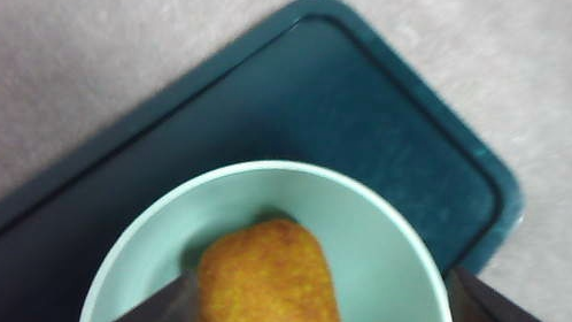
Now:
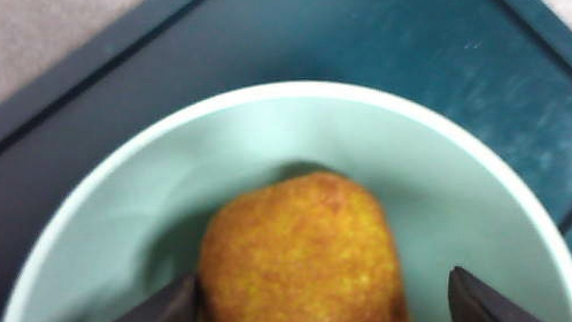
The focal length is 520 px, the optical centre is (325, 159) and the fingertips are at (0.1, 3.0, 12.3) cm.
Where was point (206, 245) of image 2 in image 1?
[202, 271]
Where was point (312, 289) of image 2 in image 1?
[274, 295]
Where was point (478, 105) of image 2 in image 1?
[397, 173]
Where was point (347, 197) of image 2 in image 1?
[296, 235]
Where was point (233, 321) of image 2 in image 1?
[223, 318]
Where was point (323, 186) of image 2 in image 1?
[280, 229]
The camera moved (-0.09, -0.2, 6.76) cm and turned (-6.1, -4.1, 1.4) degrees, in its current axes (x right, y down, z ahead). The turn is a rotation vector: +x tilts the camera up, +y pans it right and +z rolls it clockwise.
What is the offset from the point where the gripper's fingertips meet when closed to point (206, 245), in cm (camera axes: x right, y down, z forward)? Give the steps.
Match in image 1: (202, 271)
Lens distortion: small
With the camera's turn undone = (202, 271) rotated by (6.1, 4.1, -1.4) degrees = (244, 215)
Disparity in x = 244 - 206 = 38 px
Pixels from centre = 244 - 325 = -81 px
Depth = (focal length * move right - pixels from centre * move ahead) / disparity = (520 * (-0.09) - (-81) * 6.76) / 38 = (-46.8 - (-547.56)) / 38 = 500.76 / 38 = 13.2 cm
Right of the camera = (x - centre x) * depth / focal length = (206 - 325) * 13.2 / 520 = -3.0 cm
Down from the camera = (y - centre y) * depth / focal length = (245 - 159) * 13.2 / 520 = 2.2 cm
Offset = (right, down, depth) - fingertips = (-3.0, 2.2, 13.2) - (0.1, 3.0, 12.3) = (-3.1, -0.8, 0.9) cm
Between the fingers? maybe
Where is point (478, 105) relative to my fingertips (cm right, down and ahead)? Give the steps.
Match in image 1: (397, 173)
Lens distortion: small
With the camera's turn undone = (397, 173) rotated by (6.1, 4.1, -1.4) degrees = (435, 115)
Disparity in x = 435 - 478 = -43 px
Pixels from centre = 435 - 325 = 110 px
Depth = (focal length * move right - pixels from centre * move ahead) / disparity = (520 * (-0.09) - 110 * 6.76) / (-43) = (-46.8 - 743.6) / (-43) = -790.4 / (-43) = 18.4 cm
Right of the camera = (x - centre x) * depth / focal length = (478 - 325) * 18.4 / 520 = 5.4 cm
Down from the camera = (y - centre y) * depth / focal length = (105 - 159) * 18.4 / 520 = -1.9 cm
Offset = (right, down, depth) - fingertips = (5.4, -1.9, 18.4) - (0.1, 3.0, 12.3) = (5.3, -4.9, 6.1) cm
Between the fingers? no
